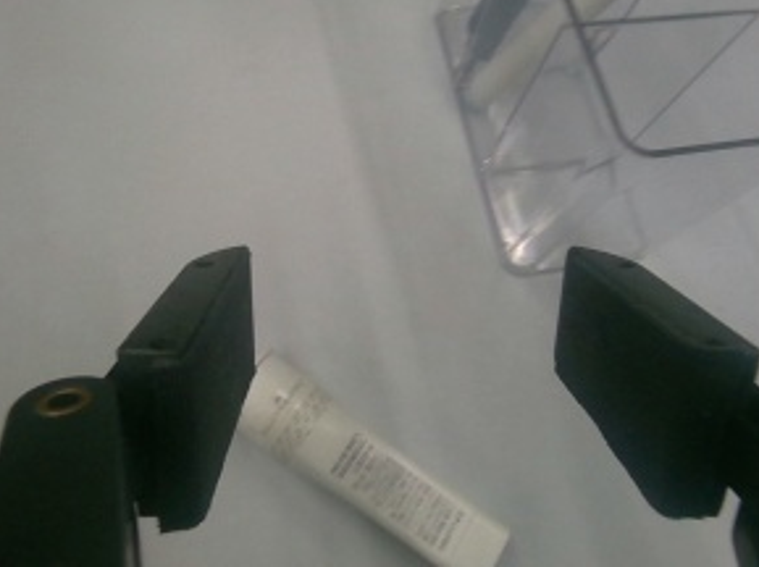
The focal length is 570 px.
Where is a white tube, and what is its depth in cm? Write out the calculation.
Pixel: (292, 421)
Opposite edges: (349, 502), (389, 446)
Apparent span = sqrt((389 - 349)^2 + (502 - 446)^2) = 69 px
True span: about 1.9 cm
Distance from the camera = focal length * true span / apparent span = 570 * 1.9 / 69 = 15.7 cm
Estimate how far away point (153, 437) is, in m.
0.069
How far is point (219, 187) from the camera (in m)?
0.213
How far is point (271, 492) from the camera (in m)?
0.176
